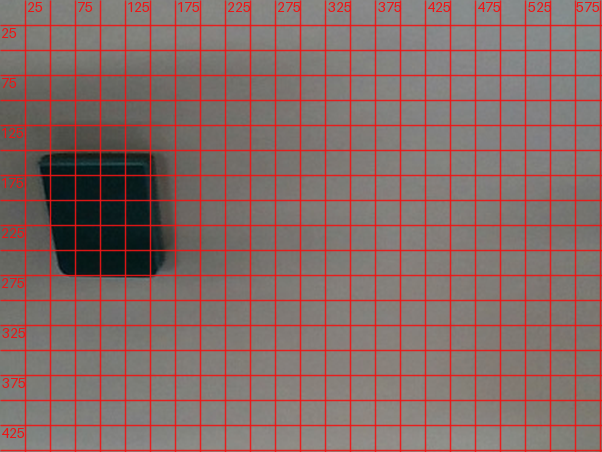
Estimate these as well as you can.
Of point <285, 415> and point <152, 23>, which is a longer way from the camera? Point <285, 415>
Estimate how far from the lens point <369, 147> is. 37.3 centimetres
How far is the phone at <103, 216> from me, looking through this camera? 38.4 centimetres
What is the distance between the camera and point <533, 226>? 38.5 centimetres
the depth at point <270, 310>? 42.1 centimetres
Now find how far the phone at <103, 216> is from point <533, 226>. 27.9 centimetres
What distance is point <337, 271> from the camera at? 40.6 centimetres
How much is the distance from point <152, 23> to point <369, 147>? 15.0 centimetres
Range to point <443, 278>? 40.3 centimetres
